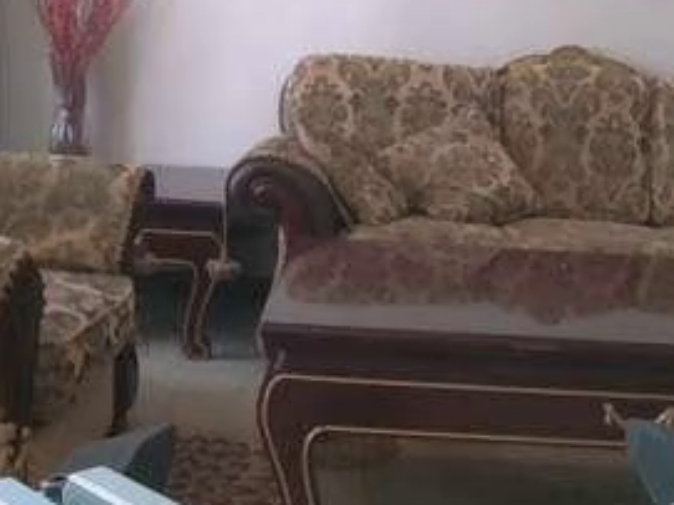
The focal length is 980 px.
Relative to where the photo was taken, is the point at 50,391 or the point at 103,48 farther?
the point at 103,48

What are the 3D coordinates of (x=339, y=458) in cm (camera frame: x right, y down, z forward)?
(0.7, 49.0, 235.1)

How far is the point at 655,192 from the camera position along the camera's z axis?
3351 millimetres

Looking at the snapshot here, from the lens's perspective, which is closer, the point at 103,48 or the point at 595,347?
the point at 595,347

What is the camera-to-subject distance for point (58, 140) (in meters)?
3.43

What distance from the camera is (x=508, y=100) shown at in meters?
3.38

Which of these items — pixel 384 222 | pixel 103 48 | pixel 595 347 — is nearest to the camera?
pixel 595 347

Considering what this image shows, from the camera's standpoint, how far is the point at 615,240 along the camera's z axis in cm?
305.2

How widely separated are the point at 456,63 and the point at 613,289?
1.74m

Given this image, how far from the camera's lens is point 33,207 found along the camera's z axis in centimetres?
227.6

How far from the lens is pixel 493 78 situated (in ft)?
11.10

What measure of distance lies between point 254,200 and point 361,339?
1.22m

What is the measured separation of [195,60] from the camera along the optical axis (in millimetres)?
3645

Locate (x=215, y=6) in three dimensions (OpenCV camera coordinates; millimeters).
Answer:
(-451, -913, 3604)

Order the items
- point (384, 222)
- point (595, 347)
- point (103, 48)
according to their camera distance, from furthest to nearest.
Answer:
point (103, 48)
point (384, 222)
point (595, 347)

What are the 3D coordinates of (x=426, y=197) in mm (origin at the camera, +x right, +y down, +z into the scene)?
(286, -176, 3126)

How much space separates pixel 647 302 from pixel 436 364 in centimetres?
52.2

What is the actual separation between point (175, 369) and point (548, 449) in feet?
3.67

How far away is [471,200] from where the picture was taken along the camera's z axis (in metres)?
3.10

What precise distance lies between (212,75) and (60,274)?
1.66 meters

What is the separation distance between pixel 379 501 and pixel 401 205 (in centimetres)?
113.6

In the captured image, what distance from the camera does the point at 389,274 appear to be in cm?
209.7
